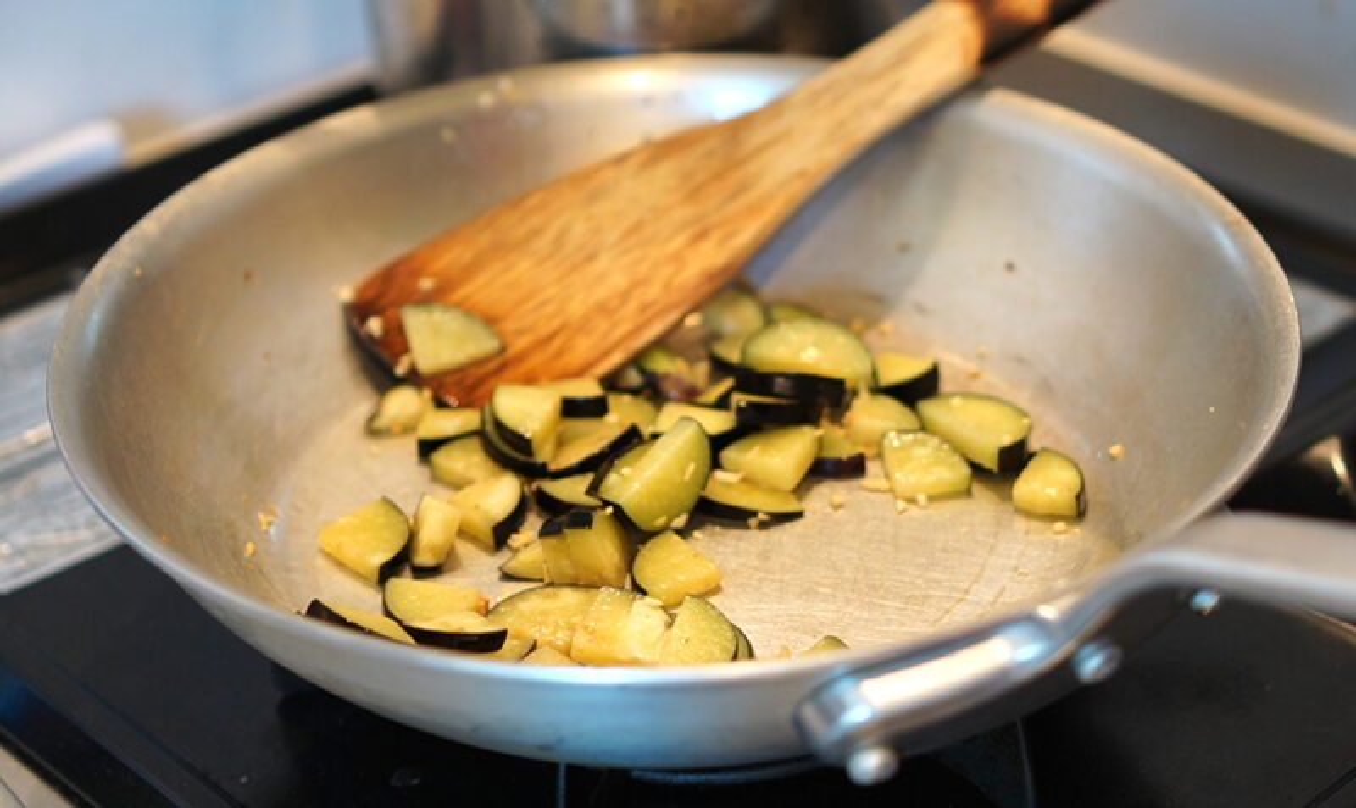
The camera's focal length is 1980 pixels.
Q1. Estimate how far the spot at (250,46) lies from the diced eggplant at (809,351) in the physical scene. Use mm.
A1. 219 millimeters.

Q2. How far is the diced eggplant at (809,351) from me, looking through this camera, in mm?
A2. 495 millimeters.

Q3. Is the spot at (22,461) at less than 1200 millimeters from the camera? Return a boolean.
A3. True

